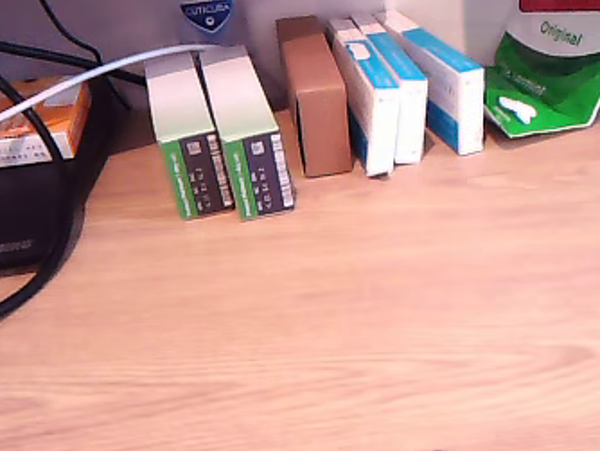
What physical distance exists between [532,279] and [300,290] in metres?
0.11

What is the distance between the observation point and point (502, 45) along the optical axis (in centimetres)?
59.2

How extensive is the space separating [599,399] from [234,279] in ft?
0.64

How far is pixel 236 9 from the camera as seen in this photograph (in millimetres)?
605

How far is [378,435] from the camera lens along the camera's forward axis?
11.94 inches

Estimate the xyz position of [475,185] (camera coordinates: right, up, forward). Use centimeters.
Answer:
(10.1, 2.3, 46.6)

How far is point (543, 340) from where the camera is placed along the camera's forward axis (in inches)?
13.21

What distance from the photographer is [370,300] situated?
1.256 ft

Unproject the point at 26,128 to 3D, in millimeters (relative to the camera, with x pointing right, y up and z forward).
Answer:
(-164, 57, 529)

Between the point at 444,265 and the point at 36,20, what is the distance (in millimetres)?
362

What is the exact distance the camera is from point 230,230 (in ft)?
1.52

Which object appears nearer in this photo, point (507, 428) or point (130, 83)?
point (507, 428)

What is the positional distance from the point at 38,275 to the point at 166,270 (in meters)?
0.06

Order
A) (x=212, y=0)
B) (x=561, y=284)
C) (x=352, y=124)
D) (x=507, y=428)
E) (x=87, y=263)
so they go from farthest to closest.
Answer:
(x=212, y=0), (x=352, y=124), (x=87, y=263), (x=561, y=284), (x=507, y=428)

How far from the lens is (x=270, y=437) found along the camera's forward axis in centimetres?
31.3

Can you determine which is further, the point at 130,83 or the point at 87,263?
the point at 130,83

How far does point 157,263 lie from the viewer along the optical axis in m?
0.44

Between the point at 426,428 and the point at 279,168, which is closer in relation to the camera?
the point at 426,428

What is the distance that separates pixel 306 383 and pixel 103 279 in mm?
149

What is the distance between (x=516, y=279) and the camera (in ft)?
1.24

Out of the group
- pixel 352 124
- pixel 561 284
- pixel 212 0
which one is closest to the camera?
pixel 561 284

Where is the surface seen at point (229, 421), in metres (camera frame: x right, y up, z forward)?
(-0.029, -0.079, 0.325)

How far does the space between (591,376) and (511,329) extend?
0.04 m
